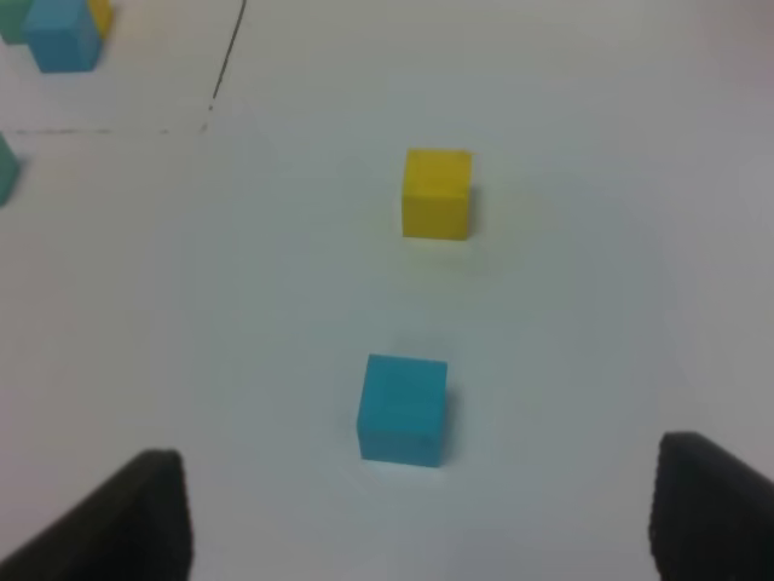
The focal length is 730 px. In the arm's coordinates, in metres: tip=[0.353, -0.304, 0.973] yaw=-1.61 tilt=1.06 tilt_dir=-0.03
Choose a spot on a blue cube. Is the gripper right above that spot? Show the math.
Blue cube: pixel (402, 410)
Going straight down, the gripper lands: below the image
Gap right in the image ≈ 0.000 m
Gap up in the image ≈ 0.118 m
Image right, in the arm's axes = (cos(yaw), sin(yaw)) = (cos(-1.61), sin(-1.61)) = (-0.039, -0.999)
Image up, in the arm's axes = (-sin(yaw), cos(yaw)) = (0.999, -0.039)
Move = gap right × image right + gap up × image up = 0.000 × (-0.039, -0.999) + 0.118 × (0.999, -0.039) = (0.118, -0.005) m
Goal = tip + move = (0.353, -0.304) + (0.118, -0.005) = (0.471, -0.309) m
Distance to move = √(0.118² + (-0.005)²) = 0.118 m
Lined up (within 0.02 m)? 0.118 ≥ 0.02, so no
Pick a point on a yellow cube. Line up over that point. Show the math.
Yellow cube: pixel (435, 195)
Going straight down, the gripper lands: below the image
Gap right in the image ≈ 0.022 m
Gap up in the image ≈ 0.261 m
Image right, in the arm's axes = (cos(yaw), sin(yaw)) = (cos(-1.61), sin(-1.61)) = (-0.039, -0.999)
Image up, in the arm's axes = (-sin(yaw), cos(yaw)) = (0.999, -0.039)
Move = gap right × image right + gap up × image up = 0.022 × (-0.039, -0.999) + 0.261 × (0.999, -0.039) = (0.260, -0.032) m
Goal = tip + move = (0.353, -0.304) + (0.260, -0.032) = (0.613, -0.336) m
Distance to move = √(0.260² + (-0.032)²) = 0.262 m
Lined up to begin with (within 0.02 m)? 0.262 ≥ 0.02, so no
